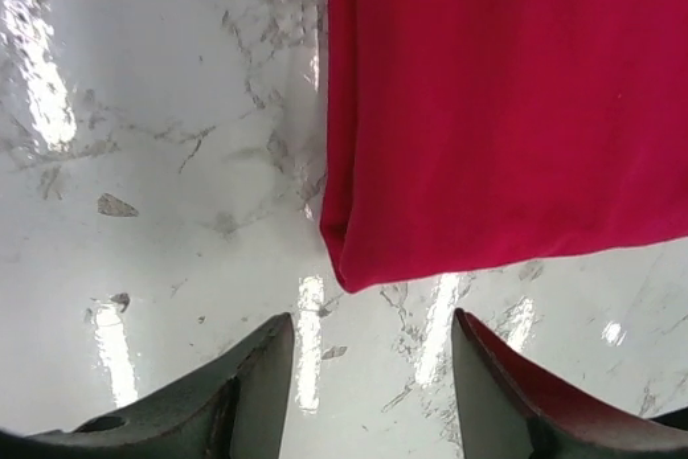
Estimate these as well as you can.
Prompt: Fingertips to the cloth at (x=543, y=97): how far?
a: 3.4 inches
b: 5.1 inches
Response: a

